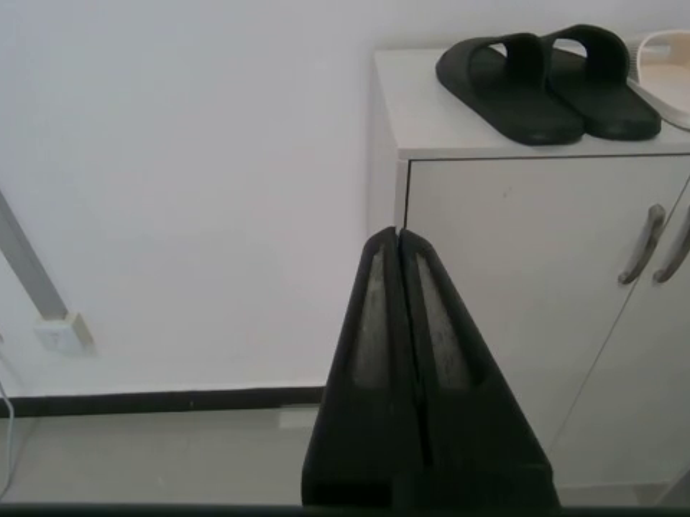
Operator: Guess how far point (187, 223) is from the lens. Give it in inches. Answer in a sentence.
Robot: Point (187, 223) has a depth from the camera of 30.6 in.
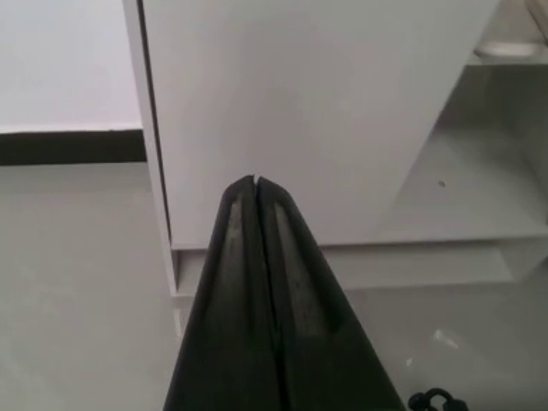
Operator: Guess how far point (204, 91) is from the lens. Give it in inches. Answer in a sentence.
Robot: Point (204, 91) has a depth from the camera of 14.5 in.
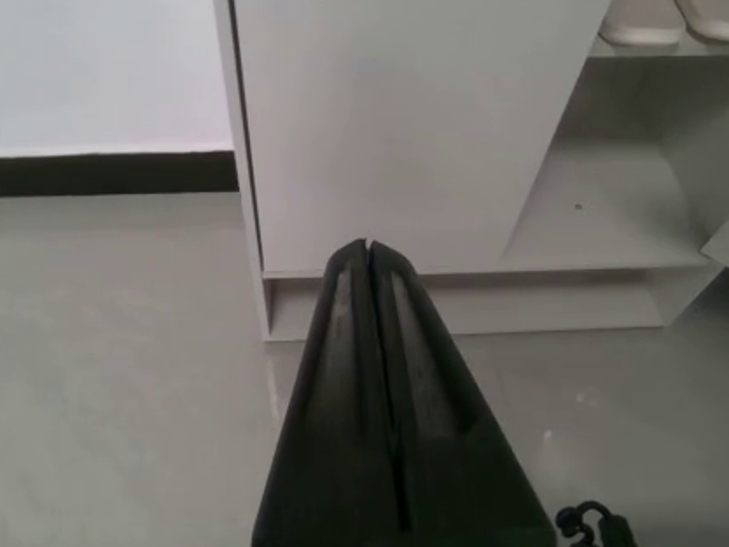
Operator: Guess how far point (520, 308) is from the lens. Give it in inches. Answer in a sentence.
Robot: Point (520, 308) has a depth from the camera of 30.3 in.
